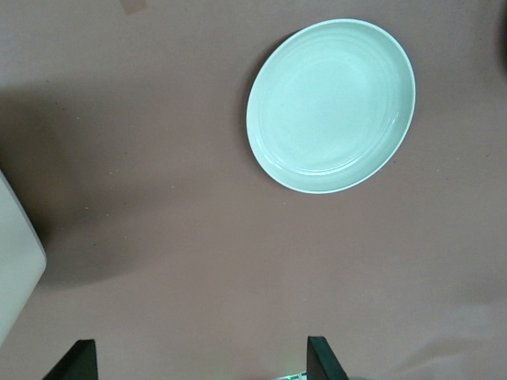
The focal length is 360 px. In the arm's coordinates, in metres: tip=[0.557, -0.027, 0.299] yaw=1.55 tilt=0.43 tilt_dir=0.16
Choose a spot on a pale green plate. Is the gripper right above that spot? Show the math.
Pale green plate: pixel (332, 98)
Spot straight below the gripper: (196, 141)
Offset right in the picture ≈ 0.161 m
Offset up in the picture ≈ 0.046 m
Picture right, in the arm's axes = (cos(yaw), sin(yaw)) = (cos(1.55), sin(1.55)) = (0.021, 1.000)
Picture up, in the arm's axes = (-sin(yaw), cos(yaw)) = (-1.000, 0.021)
Move = offset right * picture right + offset up * picture up = 0.161 * (0.021, 1.000) + 0.046 * (-1.000, 0.021) = (-0.043, 0.162) m
New position = tip + move = (0.557, -0.027) + (-0.043, 0.162) = (0.514, 0.135) m
Length of the move = sqrt((-0.043)^2 + 0.162^2) = 0.168 m
Lined up (within 0.02 m)? 0.168 >= 0.02, so no
